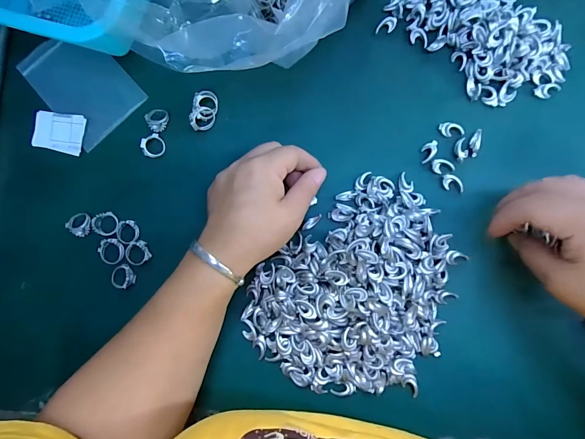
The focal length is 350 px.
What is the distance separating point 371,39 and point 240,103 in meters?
0.136

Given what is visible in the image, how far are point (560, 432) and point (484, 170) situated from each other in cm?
21.8

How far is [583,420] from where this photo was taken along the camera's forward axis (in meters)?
0.299

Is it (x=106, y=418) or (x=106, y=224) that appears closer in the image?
(x=106, y=418)

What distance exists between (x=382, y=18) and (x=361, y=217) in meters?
0.190

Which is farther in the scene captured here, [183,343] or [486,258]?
[486,258]

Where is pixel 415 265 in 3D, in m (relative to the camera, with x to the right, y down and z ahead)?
(0.096, 0.036, 0.286)

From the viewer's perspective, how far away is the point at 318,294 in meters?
0.290

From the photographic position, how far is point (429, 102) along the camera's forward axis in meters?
0.324

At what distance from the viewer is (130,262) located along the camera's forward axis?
0.313m

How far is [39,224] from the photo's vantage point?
1.116 feet

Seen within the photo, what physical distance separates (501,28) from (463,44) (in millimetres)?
29

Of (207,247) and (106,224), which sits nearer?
(207,247)

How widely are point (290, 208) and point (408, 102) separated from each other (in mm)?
158

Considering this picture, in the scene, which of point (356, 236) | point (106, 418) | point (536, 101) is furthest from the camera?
point (536, 101)

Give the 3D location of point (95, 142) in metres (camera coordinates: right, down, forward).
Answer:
(-0.190, -0.074, 0.321)

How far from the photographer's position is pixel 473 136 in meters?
0.318

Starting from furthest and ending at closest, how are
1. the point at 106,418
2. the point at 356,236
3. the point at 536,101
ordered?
the point at 536,101, the point at 356,236, the point at 106,418

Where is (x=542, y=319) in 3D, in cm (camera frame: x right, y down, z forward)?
(20.3, 8.2, 30.6)

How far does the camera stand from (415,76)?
32.8 centimetres

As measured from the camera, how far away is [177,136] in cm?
32.4

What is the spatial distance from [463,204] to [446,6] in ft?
0.584

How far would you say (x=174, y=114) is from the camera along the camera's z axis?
32.5 centimetres
